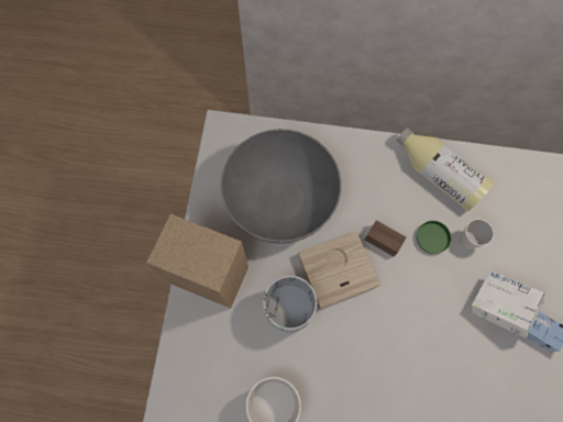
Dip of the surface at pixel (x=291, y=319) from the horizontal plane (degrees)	0
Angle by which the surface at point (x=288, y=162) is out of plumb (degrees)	48
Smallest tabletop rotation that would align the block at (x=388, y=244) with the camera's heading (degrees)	59
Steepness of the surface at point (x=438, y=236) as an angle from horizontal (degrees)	0
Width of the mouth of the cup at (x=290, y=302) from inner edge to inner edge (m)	0.08
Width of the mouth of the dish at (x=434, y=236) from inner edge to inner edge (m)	0.05
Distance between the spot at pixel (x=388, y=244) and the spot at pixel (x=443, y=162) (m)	0.17
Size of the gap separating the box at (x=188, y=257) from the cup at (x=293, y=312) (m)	0.05
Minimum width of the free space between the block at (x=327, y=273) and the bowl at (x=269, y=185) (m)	0.02
